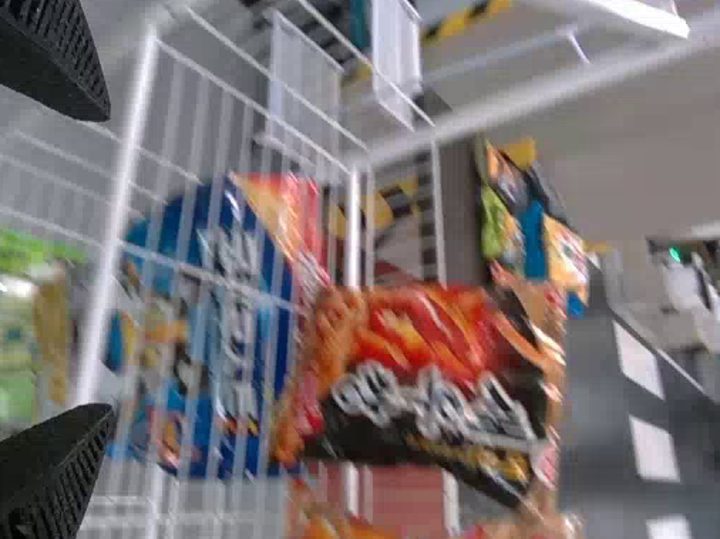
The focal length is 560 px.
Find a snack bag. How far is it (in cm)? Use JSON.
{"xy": [417, 373], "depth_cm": 39.6}
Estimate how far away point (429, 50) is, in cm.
205.6
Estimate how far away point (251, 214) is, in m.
0.502
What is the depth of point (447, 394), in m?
0.383
